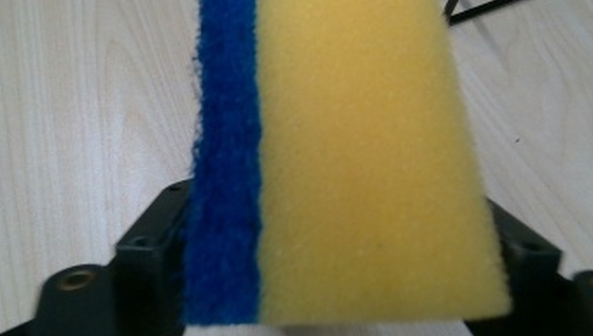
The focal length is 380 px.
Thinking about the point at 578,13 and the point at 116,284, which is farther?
the point at 578,13

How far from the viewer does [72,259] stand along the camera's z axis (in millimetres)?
149

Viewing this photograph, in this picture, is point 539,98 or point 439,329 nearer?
point 439,329

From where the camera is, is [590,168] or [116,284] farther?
[590,168]

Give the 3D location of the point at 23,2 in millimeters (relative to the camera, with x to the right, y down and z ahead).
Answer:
(-146, -88, 197)

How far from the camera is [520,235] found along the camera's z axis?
75 mm

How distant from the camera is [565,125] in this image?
16.8cm

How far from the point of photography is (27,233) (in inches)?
6.03

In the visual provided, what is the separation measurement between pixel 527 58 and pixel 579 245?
0.09m

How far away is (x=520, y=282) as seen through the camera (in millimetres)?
71

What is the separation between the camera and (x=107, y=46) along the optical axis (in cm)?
18.6

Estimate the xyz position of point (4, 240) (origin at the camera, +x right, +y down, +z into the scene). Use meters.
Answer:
(-0.122, 0.030, 0.152)

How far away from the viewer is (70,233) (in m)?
0.15

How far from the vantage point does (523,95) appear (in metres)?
0.17

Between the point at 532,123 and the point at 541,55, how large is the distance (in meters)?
0.04

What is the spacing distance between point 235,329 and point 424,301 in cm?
9.8

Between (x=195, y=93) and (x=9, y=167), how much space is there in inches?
3.51
